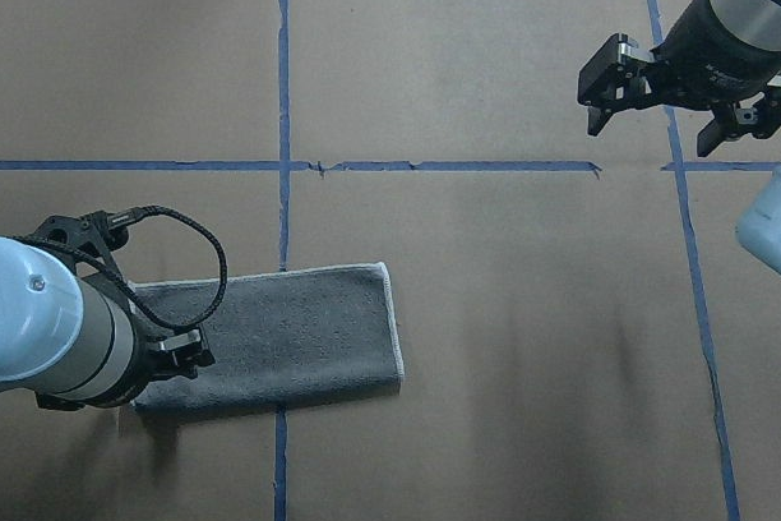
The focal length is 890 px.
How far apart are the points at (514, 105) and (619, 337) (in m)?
0.26
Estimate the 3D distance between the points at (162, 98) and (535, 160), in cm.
38.7
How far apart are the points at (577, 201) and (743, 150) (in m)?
0.18
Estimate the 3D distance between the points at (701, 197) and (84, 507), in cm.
66.0
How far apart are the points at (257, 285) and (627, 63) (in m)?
0.38
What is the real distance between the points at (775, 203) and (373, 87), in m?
0.50
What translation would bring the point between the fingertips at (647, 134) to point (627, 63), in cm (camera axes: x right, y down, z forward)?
-5.2, -3.6, -9.6
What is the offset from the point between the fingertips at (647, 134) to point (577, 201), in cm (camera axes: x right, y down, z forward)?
-1.1, 4.2, 15.3
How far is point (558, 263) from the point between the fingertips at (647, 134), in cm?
16.9
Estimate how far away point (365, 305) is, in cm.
84.0
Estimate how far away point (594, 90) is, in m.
0.67
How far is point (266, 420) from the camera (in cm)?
80.5
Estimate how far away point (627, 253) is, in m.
0.87
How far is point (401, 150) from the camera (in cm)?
90.1
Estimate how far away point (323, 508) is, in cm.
78.3
